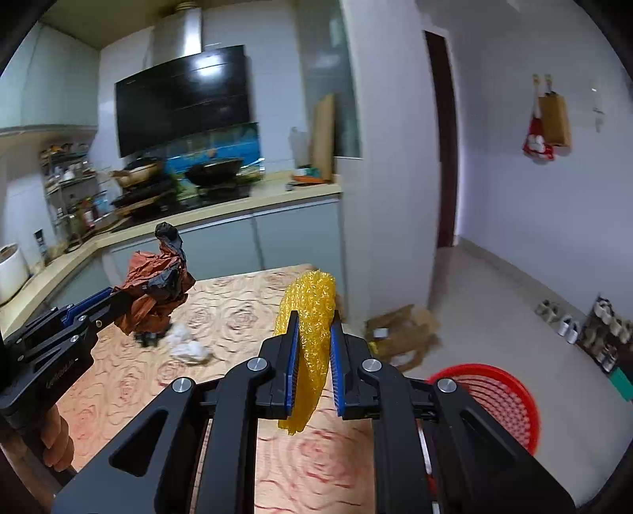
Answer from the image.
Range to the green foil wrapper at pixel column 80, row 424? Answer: I can't see the green foil wrapper here.
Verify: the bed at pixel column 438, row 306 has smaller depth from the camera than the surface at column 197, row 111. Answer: No bed in view, so I can't say.
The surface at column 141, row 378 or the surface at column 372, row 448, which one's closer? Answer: The surface at column 372, row 448, by the look of it.
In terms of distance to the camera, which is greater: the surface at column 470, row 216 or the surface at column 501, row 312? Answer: My answer is the surface at column 470, row 216.
